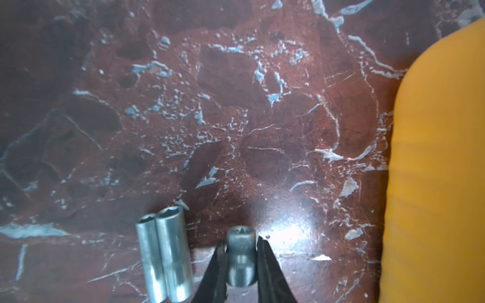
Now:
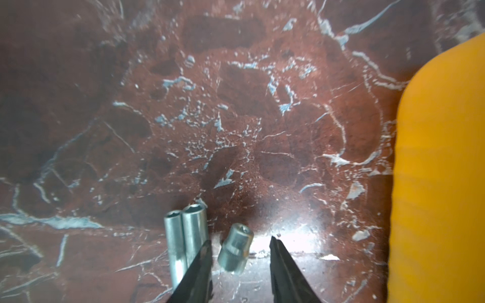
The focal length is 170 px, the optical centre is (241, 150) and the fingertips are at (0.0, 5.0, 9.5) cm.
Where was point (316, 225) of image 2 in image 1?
[307, 225]
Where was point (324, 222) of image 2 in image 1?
[316, 222]
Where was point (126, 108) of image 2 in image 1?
[90, 98]
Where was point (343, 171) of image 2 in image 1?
[336, 167]
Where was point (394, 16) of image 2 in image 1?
out of view
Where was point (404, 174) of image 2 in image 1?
[399, 170]
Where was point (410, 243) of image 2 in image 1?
[404, 241]
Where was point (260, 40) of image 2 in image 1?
[245, 19]
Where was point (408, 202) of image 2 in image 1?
[403, 200]
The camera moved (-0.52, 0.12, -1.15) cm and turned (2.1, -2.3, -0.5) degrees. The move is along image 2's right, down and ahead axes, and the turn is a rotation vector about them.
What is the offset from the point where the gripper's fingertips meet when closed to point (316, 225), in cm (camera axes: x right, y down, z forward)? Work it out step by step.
In image 1: (307, 225)
Lens distortion: small
Corrected for the turn = (307, 225) rotated by (-2.1, 2.3, 0.5) degrees = (316, 235)
Parallax in y = 235 - 225 = 10 px
Pixels from centre = 235 - 150 = 85 px
Depth = (focal length · move down - pixels from centre · move ahead) / parallax = (170 · 0.12 - 85 · (-1.15)) / 10 = (20.4 - (-97.75)) / 10 = 118.15 / 10 = 11.8 cm
Right of the camera ≈ 5.2 cm
Down from the camera ≈ 4.9 cm
From the fingertips = (right, down, depth) - fingertips = (5.2, 4.9, 11.8) - (0.0, 5.0, 9.5) = (5.2, -0.1, 2.3) cm
Would closing now pinch that exact spot? no
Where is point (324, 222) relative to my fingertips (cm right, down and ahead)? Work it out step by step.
In image 1: (316, 222)
Lens distortion: small
Corrected for the turn = (316, 222) rotated by (-2.1, 2.3, 0.5) degrees = (325, 232)
Parallax in y = 232 - 222 = 10 px
Pixels from centre = 232 - 150 = 82 px
Depth = (focal length · move down - pixels from centre · move ahead) / parallax = (170 · 0.12 - 82 · (-1.15)) / 10 = (20.4 - (-94.3)) / 10 = 114.7 / 10 = 11.5 cm
Right of the camera ≈ 5.6 cm
Down from the camera ≈ 4.6 cm
From the fingertips = (right, down, depth) - fingertips = (5.6, 4.6, 11.5) - (0.0, 5.0, 9.5) = (5.6, -0.4, 2.0) cm
Would closing now pinch that exact spot? no
